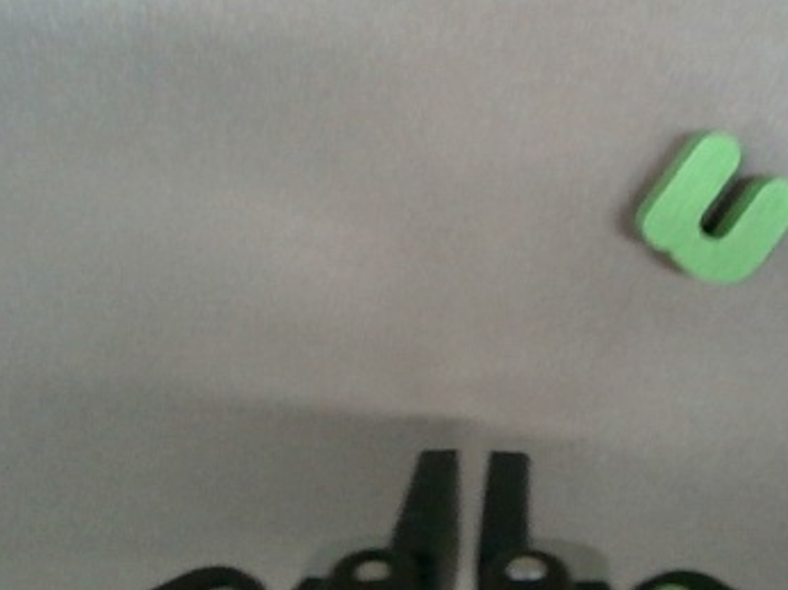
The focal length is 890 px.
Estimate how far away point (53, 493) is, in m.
0.170
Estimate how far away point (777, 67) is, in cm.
16.6
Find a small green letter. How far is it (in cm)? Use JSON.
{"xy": [729, 251], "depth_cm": 16.2}
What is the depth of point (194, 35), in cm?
16.0
